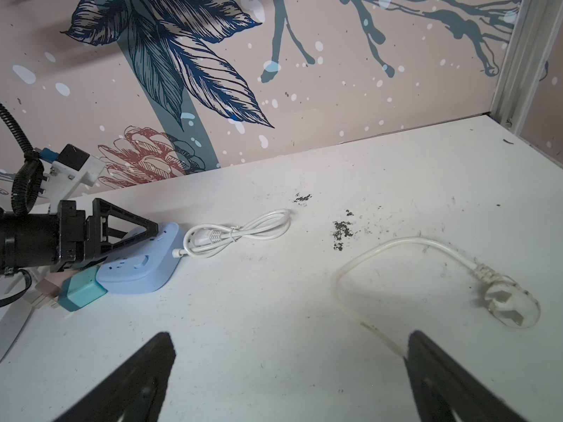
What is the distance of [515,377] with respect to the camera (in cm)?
16.8

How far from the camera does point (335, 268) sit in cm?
27.1

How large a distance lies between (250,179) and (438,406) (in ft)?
1.333

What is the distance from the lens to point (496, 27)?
14.09 inches

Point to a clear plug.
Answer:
[508, 303]

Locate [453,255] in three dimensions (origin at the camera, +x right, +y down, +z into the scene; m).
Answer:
(0.179, 0.043, 0.240)

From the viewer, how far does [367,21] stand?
0.371 metres

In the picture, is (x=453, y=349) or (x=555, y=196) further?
(x=555, y=196)

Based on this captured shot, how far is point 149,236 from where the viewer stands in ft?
1.077

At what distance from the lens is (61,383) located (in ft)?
0.855

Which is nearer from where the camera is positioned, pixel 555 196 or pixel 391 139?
pixel 555 196

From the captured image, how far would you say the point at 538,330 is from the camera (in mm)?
182

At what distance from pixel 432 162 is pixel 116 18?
21.79 inches

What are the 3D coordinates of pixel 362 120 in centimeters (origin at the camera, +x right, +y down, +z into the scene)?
(16.3, -17.0, 46.5)

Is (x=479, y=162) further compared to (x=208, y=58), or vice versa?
(x=208, y=58)

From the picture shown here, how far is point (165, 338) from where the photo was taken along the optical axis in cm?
9.2

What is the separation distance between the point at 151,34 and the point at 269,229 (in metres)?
0.374

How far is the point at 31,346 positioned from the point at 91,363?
0.109 m
